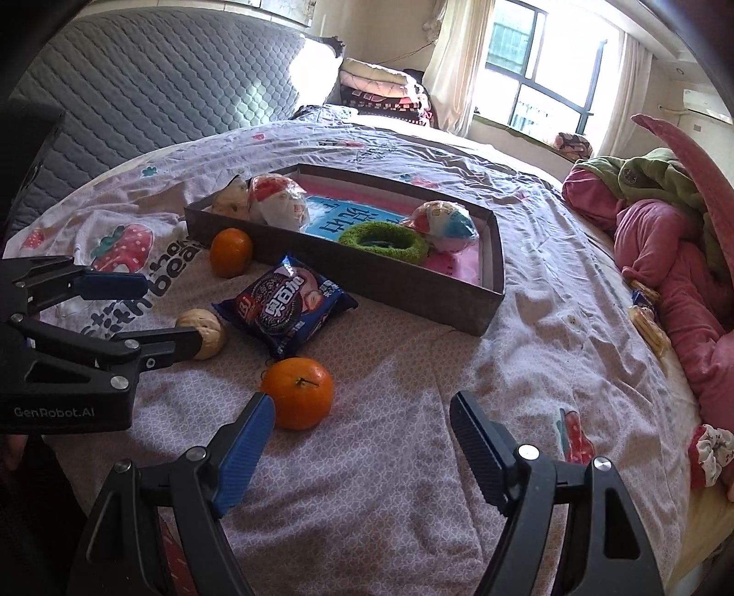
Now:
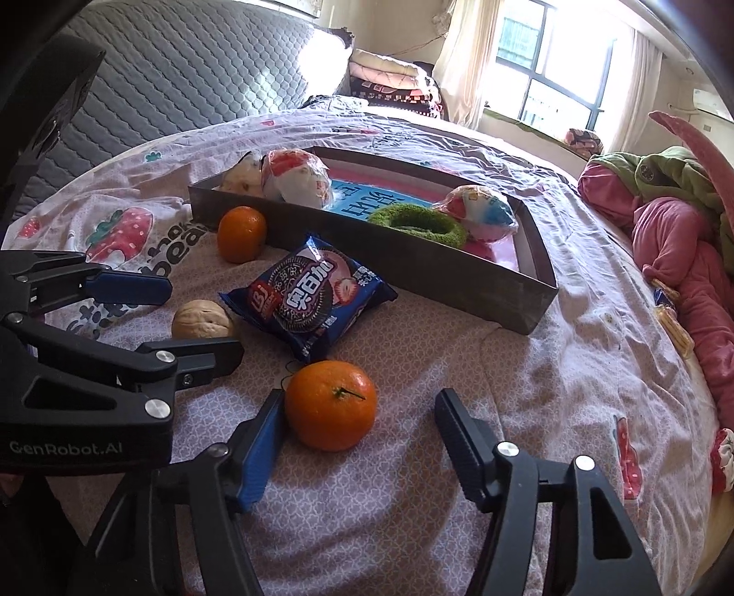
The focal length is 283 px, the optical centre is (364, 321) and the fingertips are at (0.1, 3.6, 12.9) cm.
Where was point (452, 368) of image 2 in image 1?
[402, 363]
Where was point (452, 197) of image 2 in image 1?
[418, 213]
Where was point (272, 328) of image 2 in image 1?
[254, 331]
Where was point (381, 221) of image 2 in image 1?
[349, 239]
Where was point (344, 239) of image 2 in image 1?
[316, 256]
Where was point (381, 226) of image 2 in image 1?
[346, 246]
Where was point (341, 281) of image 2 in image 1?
[309, 293]
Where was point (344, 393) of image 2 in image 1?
[304, 382]
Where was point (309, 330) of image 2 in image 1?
[282, 332]
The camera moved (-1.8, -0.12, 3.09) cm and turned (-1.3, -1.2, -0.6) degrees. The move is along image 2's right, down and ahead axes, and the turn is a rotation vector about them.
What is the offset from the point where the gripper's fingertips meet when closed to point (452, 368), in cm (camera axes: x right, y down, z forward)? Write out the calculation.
In image 1: (402, 363)
Lens distortion: small
Corrected for the turn = (402, 363) rotated by (1.3, 1.2, 0.6) degrees = (408, 357)
Parallax in x = 408 − 452 = -44 px
Pixels from centre = 408 − 364 = 44 px
Depth = (focal length × move right − pixels from centre × move ahead) / parallax = (283 × (-1.8) − 44 × 3.09) / (-44) = (-509.4 − 135.96) / (-44) = -645.36 / (-44) = 14.7 cm
Right of the camera ≈ 4.8 cm
Down from the camera ≈ 2.6 cm
Offset = (right, down, depth) − fingertips = (4.8, 2.6, 14.7) − (0.1, 3.6, 12.9) = (4.7, -1.0, 1.8) cm
Between the fingers? no
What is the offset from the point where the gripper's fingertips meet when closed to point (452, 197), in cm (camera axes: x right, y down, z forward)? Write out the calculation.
In image 1: (418, 213)
Lens distortion: too large to triangulate
Depth ≈ 22.0 cm
Right of the camera ≈ 7.7 cm
Down from the camera ≈ -10.8 cm
Offset = (right, down, depth) − fingertips = (7.7, -10.8, 22.0) − (0.1, 3.6, 12.9) = (7.6, -14.4, 9.1) cm
Between the fingers? no
